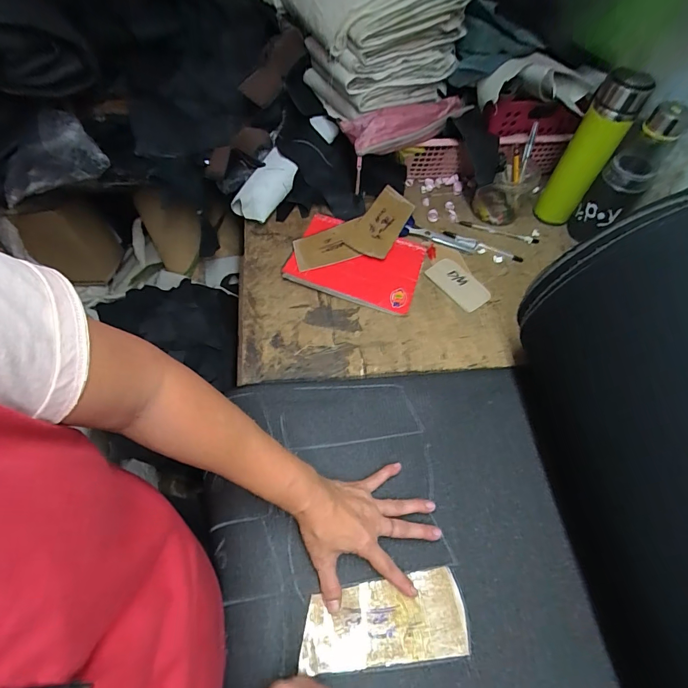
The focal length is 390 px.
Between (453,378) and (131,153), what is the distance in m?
0.717

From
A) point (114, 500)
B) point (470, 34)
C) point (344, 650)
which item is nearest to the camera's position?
point (114, 500)

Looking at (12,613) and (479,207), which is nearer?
(12,613)

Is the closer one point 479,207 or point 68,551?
point 68,551

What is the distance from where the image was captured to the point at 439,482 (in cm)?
46.0

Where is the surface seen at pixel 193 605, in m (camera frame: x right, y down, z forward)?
(-0.115, 0.201, 0.300)

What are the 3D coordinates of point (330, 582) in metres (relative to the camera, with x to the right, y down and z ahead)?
(-0.013, 0.237, 0.388)

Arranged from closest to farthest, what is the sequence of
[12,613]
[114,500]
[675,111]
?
[12,613]
[114,500]
[675,111]

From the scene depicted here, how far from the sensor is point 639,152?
1.855 ft

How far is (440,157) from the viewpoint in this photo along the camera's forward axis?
68.9 cm

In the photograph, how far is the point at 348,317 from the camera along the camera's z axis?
586 millimetres

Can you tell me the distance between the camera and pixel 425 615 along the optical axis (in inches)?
15.45

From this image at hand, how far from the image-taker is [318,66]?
27.53 inches

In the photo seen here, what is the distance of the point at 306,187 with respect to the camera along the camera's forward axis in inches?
27.25

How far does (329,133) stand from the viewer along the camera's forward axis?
2.376 ft

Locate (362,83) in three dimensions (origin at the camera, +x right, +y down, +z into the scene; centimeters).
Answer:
(2.8, -40.3, 60.5)

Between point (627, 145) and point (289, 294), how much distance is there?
54.1 centimetres

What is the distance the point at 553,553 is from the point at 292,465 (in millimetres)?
298

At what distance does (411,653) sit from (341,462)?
0.631ft

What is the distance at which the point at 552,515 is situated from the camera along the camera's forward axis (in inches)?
17.47

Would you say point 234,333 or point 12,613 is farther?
point 234,333

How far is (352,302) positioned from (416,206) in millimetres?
233

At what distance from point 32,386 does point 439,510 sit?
397 mm
